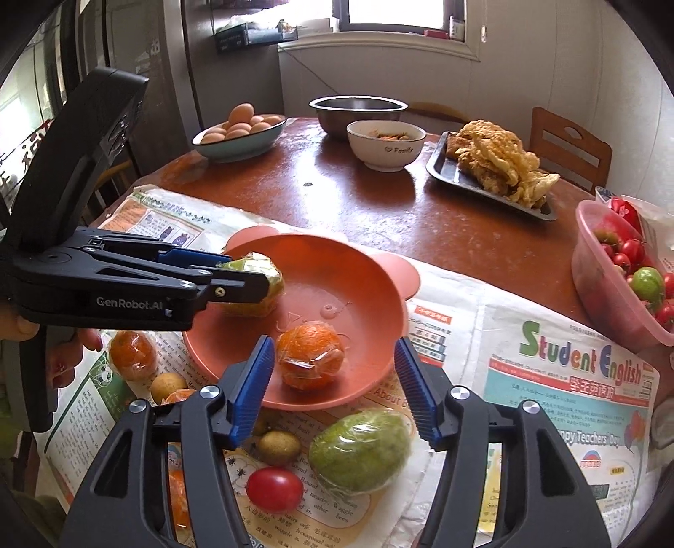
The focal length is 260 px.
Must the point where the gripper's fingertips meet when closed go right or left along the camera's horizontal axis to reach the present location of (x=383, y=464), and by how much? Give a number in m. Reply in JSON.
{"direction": "right", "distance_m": 0.021}

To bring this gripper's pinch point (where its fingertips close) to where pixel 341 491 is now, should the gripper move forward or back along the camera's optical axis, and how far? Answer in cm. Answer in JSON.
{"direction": "back", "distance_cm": 4.2}

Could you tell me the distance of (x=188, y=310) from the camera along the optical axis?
9.0 cm

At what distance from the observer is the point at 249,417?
2.94 inches

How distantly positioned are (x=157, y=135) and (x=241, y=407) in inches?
41.70

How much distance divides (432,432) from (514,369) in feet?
0.449

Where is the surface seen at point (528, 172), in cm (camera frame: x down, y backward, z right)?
(-15.3, -27.0, 28.0)

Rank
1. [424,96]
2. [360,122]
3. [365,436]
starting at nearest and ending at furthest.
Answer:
1. [365,436]
2. [360,122]
3. [424,96]

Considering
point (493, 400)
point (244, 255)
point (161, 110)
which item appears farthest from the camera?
point (161, 110)

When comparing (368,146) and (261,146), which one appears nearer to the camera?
(368,146)

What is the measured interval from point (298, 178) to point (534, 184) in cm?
34.0

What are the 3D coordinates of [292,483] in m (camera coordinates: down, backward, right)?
(0.102, -0.098, -0.021)

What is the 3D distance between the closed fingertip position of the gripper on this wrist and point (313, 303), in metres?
0.069

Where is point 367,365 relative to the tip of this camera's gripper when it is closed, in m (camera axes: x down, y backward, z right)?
(0.015, -0.017, 0.018)

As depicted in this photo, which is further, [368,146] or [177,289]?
[368,146]

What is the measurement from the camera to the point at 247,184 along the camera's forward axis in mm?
337

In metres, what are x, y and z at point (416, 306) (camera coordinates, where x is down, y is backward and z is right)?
(0.021, -0.190, 0.063)

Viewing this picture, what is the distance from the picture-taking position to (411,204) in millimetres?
289

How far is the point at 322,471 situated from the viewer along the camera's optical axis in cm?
9.2

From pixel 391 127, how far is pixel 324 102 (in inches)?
7.65

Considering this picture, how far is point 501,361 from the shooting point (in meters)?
0.153

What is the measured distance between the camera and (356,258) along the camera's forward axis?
19.6 centimetres

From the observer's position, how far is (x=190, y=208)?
29.4 centimetres

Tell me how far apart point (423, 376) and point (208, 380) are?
143mm

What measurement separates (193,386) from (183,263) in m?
0.087

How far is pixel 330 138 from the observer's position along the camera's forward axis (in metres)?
0.462

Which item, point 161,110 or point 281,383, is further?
point 161,110
